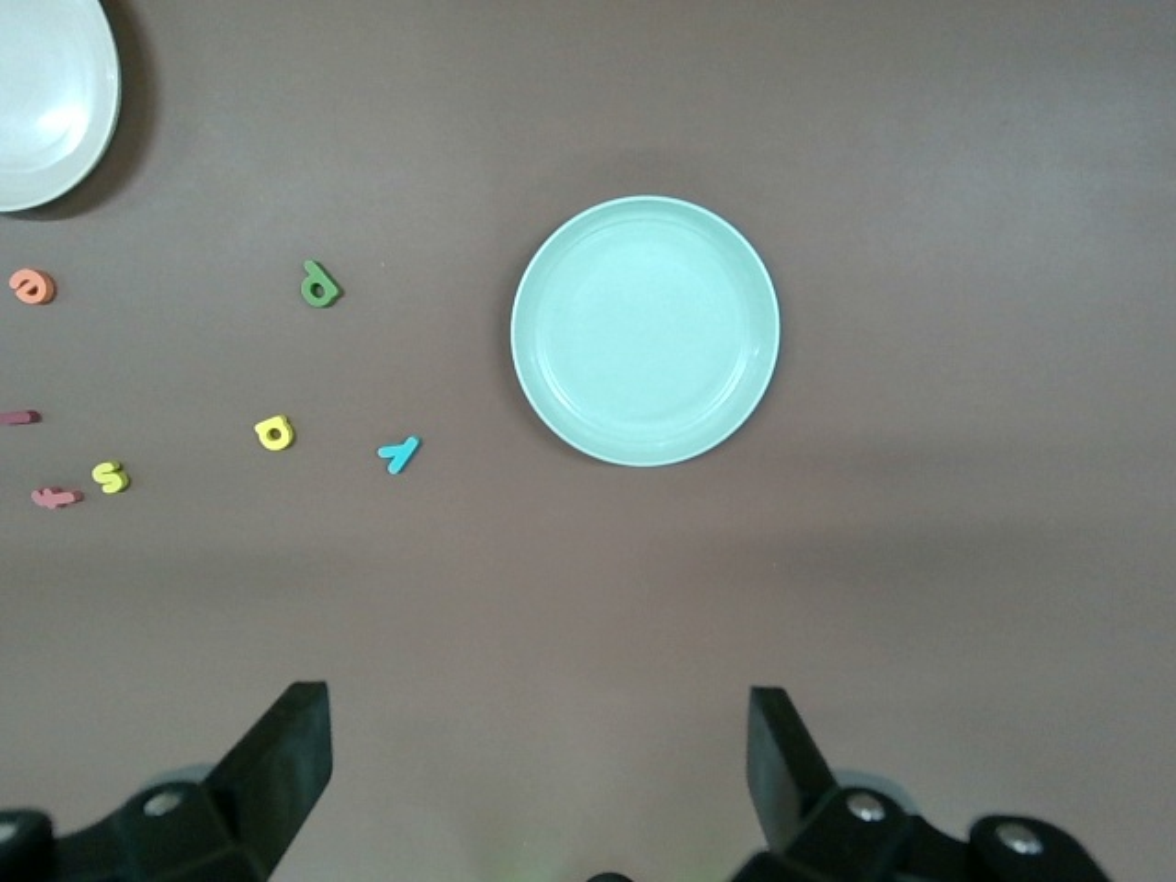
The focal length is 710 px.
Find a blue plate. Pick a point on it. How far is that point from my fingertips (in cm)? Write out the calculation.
Where the fingertips would meet: at (545, 702), depth ≈ 16.4 cm
Blue plate: at (647, 313), depth ≈ 54.2 cm
Ahead = object depth - fingertip depth = 54.2 - 16.4 = 37.8 cm
Right of the fingertips ≈ 5.3 cm
Down from the fingertips ≈ -15.9 cm
Total distance = √(ahead² + right² + down²) = √(37.8² + 5.3² + (-15.9)²) = 41.3 cm
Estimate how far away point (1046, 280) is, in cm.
54.0
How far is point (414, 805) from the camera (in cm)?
64.1
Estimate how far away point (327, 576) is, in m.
0.593
